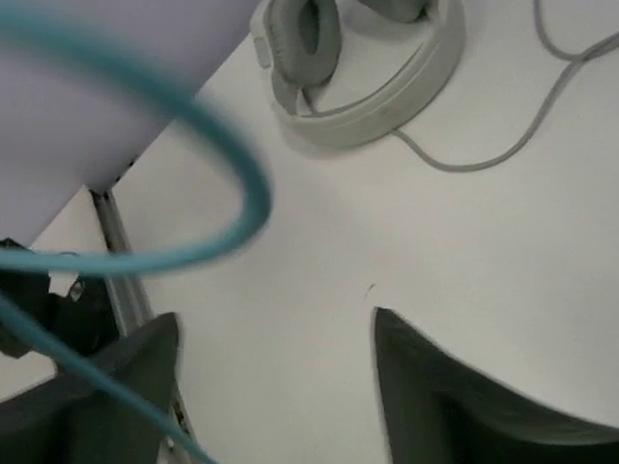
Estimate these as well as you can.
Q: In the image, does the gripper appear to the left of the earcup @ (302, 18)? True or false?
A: true
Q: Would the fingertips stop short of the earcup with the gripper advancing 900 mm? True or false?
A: false
